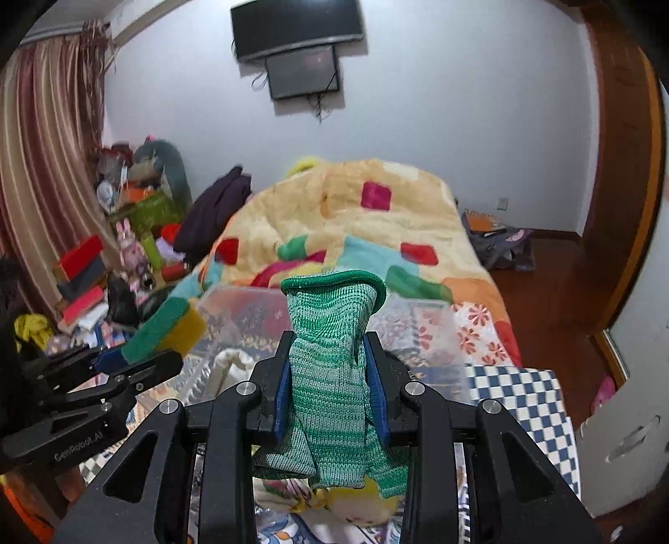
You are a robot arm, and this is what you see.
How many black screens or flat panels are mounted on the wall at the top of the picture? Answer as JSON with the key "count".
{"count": 2}

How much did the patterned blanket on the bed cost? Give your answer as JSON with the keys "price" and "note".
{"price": null, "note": "The photo can't show what the blanket cost, so I can't tell."}

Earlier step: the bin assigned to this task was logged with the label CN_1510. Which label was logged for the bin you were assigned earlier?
The bin was logged with the label CN_1510.

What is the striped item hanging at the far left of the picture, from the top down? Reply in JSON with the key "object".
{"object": "curtain"}

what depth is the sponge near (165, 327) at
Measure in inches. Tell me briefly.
In this image, the depth of the sponge near (165, 327) is roughly 5.7 inches.

